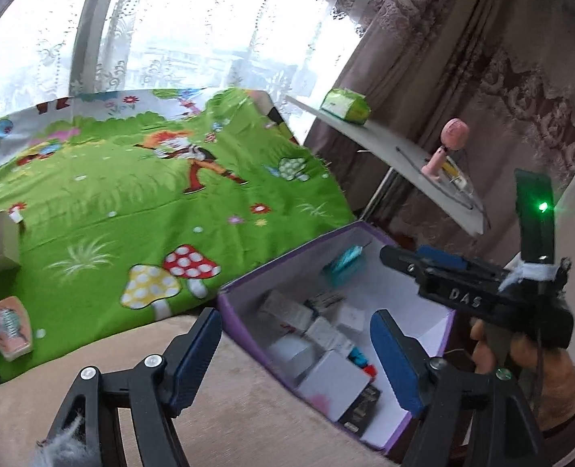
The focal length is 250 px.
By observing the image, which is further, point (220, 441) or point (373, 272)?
point (373, 272)

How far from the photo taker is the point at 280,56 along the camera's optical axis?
0.69 m

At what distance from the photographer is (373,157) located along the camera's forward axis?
1.27 m

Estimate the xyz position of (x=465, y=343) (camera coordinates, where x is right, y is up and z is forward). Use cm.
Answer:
(111.0, -67.9, 115.2)

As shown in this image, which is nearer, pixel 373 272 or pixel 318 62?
pixel 373 272

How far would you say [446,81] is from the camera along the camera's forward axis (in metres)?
1.01

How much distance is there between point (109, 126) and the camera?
43.1cm

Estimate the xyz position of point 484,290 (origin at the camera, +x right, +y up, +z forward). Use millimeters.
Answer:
(117, -33, 111)

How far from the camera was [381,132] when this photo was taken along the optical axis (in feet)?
2.62

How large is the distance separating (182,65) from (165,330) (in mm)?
717

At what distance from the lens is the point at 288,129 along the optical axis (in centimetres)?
48.7

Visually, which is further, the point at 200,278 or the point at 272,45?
the point at 272,45

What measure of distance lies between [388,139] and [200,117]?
575mm

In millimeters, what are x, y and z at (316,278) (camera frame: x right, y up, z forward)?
(52, -82, 446)

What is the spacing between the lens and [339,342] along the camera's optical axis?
321mm

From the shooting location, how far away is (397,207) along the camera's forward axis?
5.008ft

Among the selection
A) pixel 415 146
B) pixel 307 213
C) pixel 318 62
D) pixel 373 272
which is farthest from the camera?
pixel 415 146

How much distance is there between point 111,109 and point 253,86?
17.92 inches

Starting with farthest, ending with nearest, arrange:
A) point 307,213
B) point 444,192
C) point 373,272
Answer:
point 444,192, point 373,272, point 307,213

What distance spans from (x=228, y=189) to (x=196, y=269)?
0.556 ft

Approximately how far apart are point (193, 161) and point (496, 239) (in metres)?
1.57

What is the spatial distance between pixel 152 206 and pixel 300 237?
212 millimetres

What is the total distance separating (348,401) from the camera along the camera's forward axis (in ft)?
0.81
